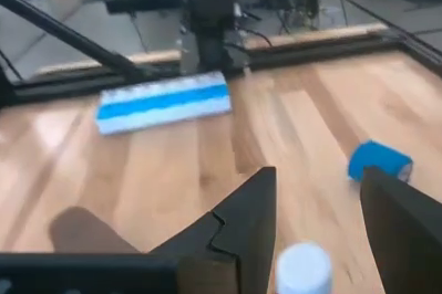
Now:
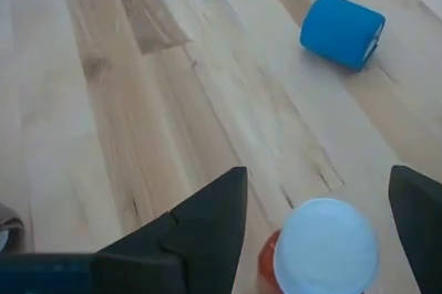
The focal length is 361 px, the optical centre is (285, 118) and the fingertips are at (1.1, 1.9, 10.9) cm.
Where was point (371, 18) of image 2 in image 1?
[399, 159]
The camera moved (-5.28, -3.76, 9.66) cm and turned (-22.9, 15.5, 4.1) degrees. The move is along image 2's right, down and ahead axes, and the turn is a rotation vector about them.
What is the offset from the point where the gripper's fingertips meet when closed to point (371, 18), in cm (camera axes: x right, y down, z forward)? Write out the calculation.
Same point in image 1: (399, 159)
Lens distortion: small
Without the rotation = (399, 159) rotated by (22.9, -15.5, -4.1) degrees = (296, 8)
Disparity in x = 296 - 371 = -75 px
Pixels from centre = 296 - 285 = 11 px
Depth = (focal length * move right - pixels from centre * move ahead) / disparity = (361 * (-5.28) - 11 * 9.66) / (-75) = (-1906.08 - 106.26) / (-75) = -2012.34 / (-75) = 26.8 cm
Right of the camera = (x - centre x) * depth / focal length = (371 - 285) * 26.8 / 361 = 6.4 cm
Down from the camera = (y - centre y) * depth / focal length = (18 - 118) * 26.8 / 361 = -7.4 cm
From the fingertips = (right, down, depth) - fingertips = (6.4, -7.4, 26.8) - (1.1, 1.9, 10.9) = (5.3, -9.3, 15.9) cm
Is that point where the fingertips would close? no
